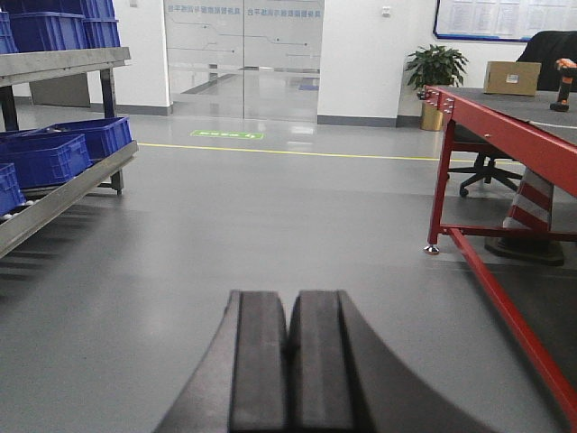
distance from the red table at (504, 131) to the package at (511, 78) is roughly 86 cm
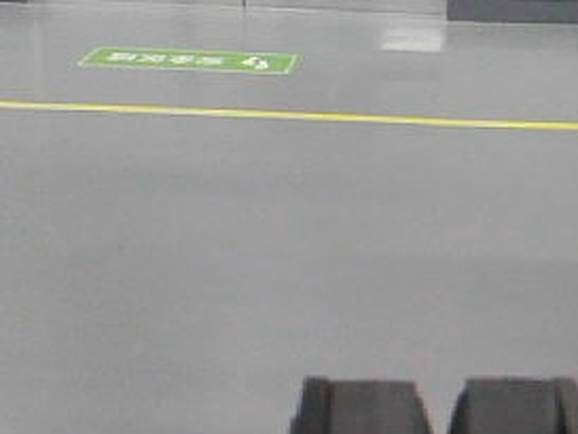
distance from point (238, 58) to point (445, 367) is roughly 220 cm
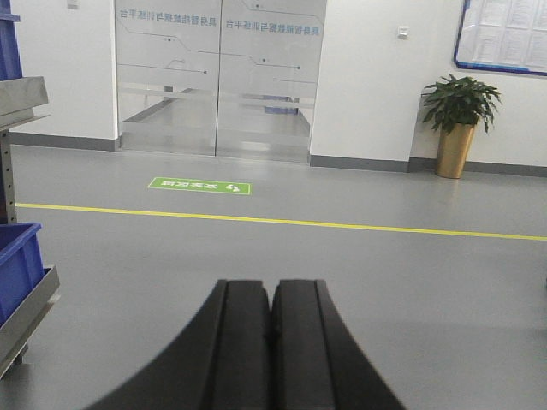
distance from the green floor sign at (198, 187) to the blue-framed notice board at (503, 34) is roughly 318 cm
